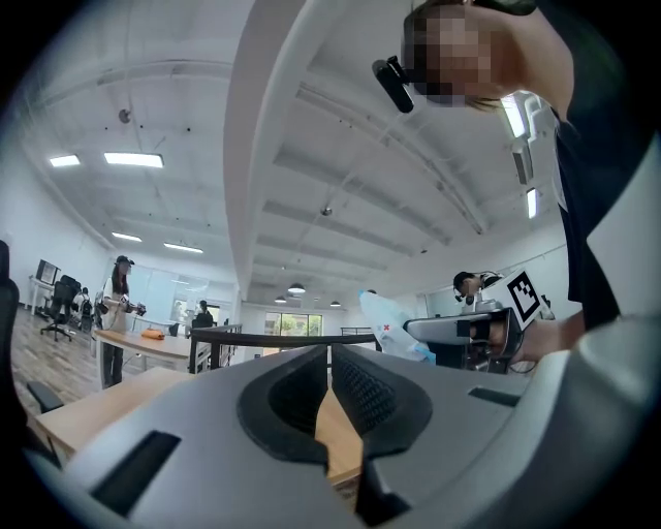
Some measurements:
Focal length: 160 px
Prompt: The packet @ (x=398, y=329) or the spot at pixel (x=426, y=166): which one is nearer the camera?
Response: the packet @ (x=398, y=329)

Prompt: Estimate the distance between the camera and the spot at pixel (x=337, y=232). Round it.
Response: 4.4 m

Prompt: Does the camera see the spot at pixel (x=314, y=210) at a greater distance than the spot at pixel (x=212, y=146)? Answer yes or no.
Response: yes

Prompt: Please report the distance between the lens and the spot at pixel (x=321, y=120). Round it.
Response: 1.7 m

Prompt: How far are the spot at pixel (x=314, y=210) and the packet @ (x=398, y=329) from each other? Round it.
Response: 3.9 m

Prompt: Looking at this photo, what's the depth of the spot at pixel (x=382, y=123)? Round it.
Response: 1.6 m

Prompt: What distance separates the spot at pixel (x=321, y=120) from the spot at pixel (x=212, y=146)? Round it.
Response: 1.9 m

